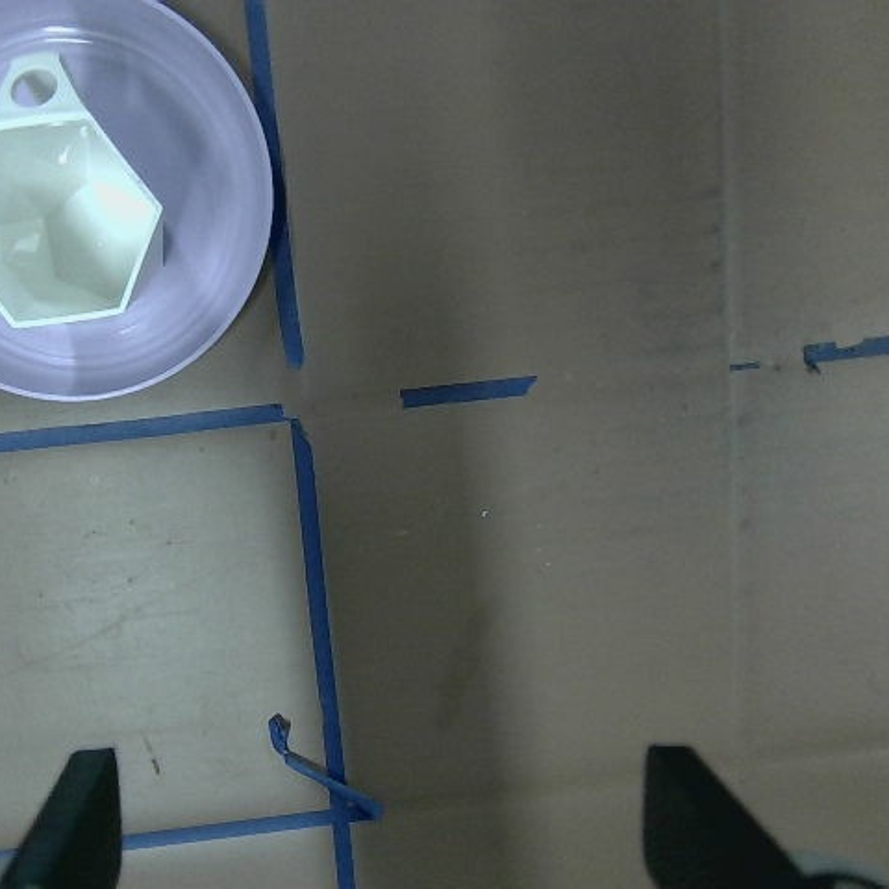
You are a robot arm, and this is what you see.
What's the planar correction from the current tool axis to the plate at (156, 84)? 9.4 cm to the left, 20.9 cm up
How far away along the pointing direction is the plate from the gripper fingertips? 28.7 cm
